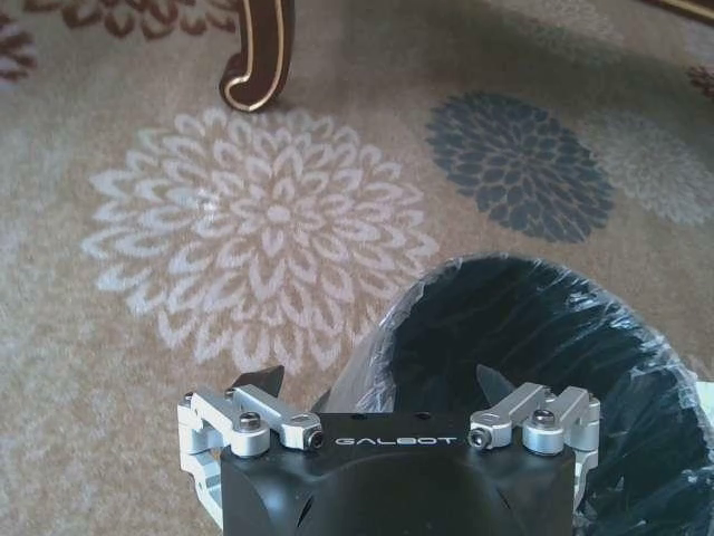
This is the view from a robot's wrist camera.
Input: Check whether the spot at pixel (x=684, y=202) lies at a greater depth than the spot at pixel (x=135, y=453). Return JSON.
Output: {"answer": true}
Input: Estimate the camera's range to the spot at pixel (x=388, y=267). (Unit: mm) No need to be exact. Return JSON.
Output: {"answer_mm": 595}
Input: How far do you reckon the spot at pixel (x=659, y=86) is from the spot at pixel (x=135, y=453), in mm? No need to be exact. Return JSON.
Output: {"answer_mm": 1392}
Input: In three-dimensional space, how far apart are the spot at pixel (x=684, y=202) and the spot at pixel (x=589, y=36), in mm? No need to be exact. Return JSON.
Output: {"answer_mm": 589}
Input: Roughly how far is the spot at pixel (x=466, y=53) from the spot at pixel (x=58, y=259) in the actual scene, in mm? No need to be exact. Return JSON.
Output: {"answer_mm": 879}
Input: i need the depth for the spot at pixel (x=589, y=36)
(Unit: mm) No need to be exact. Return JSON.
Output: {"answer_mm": 1181}
